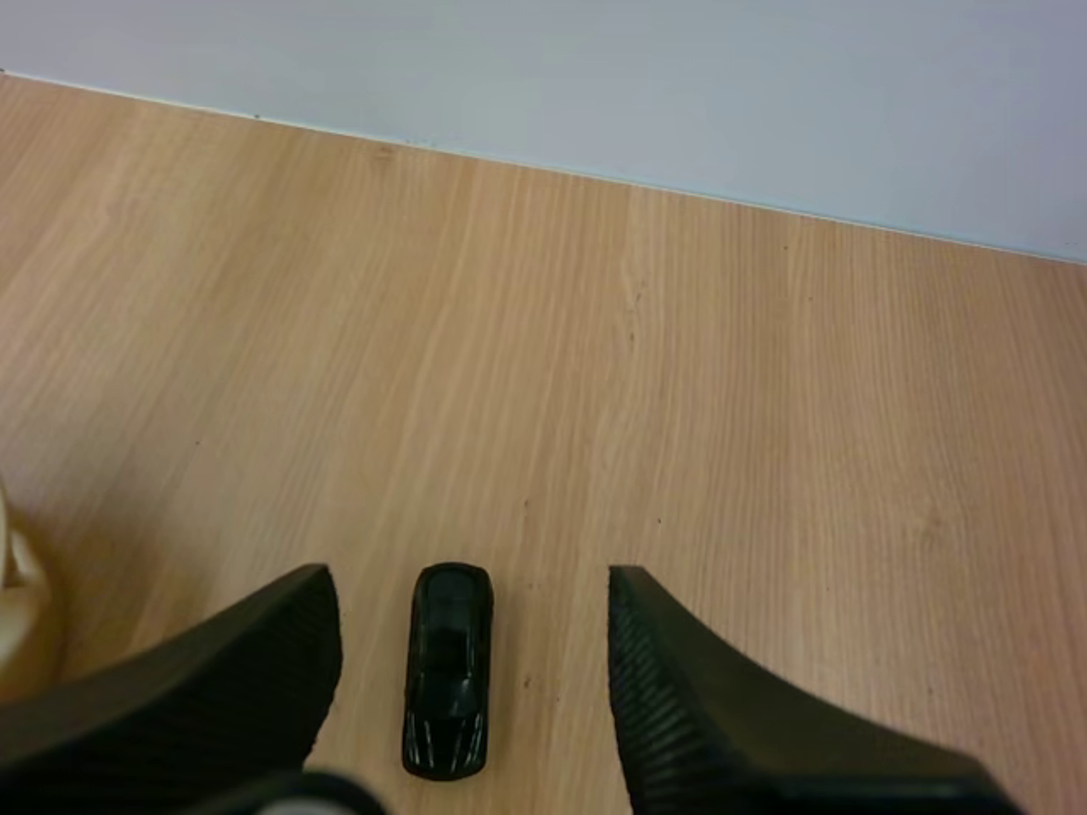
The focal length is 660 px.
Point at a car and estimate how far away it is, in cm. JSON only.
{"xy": [447, 666], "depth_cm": 21.2}
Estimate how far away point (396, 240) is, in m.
0.318
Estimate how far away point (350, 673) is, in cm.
22.7
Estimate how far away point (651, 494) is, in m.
0.266
